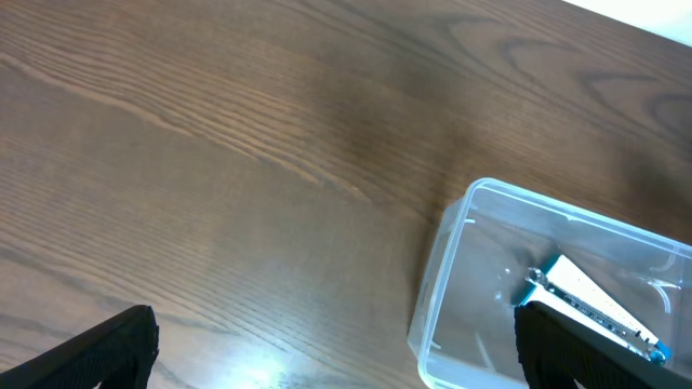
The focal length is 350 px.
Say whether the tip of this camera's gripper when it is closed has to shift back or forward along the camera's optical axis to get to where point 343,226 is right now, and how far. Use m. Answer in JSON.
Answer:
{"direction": "forward", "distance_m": 0.297}

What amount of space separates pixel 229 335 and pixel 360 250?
16.3cm

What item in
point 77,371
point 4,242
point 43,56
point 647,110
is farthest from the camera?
point 647,110

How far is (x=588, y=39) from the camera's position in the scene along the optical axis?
461 millimetres

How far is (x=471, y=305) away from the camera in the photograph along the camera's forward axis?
1.261 feet

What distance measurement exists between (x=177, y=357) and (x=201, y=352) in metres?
0.024

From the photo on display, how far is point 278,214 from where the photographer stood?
0.390 metres

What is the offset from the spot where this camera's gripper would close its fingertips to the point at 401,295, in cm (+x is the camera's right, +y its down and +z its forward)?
(5.9, 7.6, 28.8)

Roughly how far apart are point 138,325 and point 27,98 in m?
0.462

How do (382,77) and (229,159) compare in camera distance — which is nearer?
(229,159)

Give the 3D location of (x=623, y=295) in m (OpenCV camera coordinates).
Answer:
(0.314, 0.115, 0.397)

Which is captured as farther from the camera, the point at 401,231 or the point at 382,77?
the point at 382,77

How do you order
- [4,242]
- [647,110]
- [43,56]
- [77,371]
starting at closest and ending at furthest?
1. [77,371]
2. [4,242]
3. [43,56]
4. [647,110]

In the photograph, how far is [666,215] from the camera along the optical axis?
42.2 cm

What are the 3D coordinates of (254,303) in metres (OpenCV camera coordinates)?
(-0.100, 0.115, 0.371)

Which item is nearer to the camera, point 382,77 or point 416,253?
point 416,253

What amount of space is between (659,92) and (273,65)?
49.7 centimetres

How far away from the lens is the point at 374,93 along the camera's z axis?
1.397ft

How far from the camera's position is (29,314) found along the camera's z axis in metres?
0.354

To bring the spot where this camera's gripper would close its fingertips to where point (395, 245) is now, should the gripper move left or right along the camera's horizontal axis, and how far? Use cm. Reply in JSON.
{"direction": "right", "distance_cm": 5.3}

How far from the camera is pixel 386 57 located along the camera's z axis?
0.436 m

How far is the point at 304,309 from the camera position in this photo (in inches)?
14.70

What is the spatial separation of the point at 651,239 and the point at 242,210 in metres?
0.386

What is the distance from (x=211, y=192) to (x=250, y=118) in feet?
0.318

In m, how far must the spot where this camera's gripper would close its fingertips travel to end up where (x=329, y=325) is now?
0.297

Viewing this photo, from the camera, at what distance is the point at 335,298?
14.87 inches

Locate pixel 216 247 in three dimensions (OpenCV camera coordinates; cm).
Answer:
(-14.3, 5.7, 37.9)
